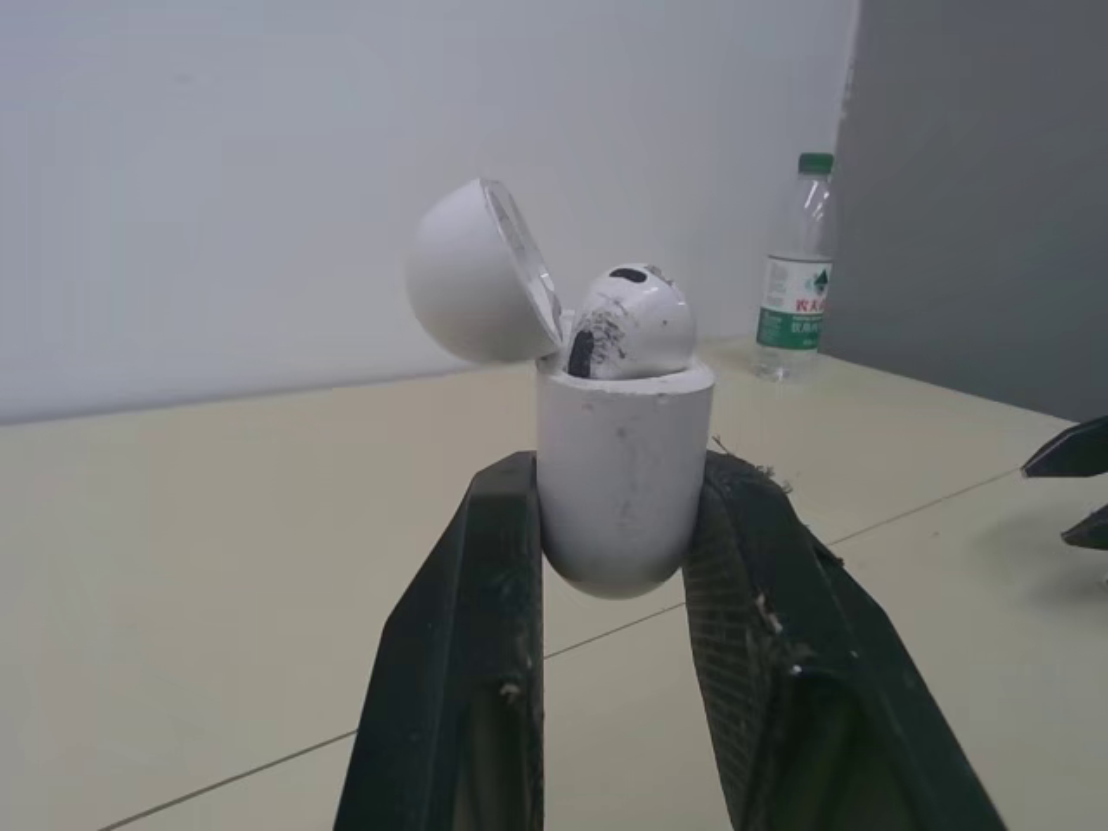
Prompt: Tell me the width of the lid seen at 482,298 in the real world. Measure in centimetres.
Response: ~1.5 cm.

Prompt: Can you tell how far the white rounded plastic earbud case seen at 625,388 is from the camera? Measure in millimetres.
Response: ~73 mm.

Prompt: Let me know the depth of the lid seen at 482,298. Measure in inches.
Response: ~2.8 in.

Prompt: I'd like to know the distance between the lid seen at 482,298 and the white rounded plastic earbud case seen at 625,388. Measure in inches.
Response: ~0.7 in.

